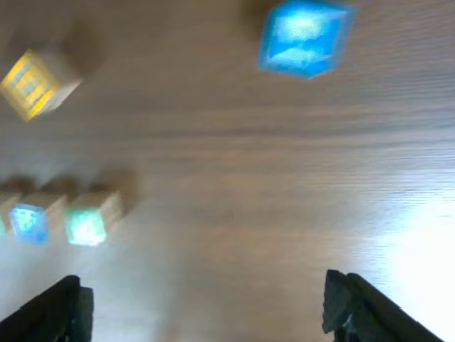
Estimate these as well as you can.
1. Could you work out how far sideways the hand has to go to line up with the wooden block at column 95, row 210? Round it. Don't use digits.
eight centimetres left
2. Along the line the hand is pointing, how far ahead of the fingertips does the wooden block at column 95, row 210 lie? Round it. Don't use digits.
fifteen centimetres
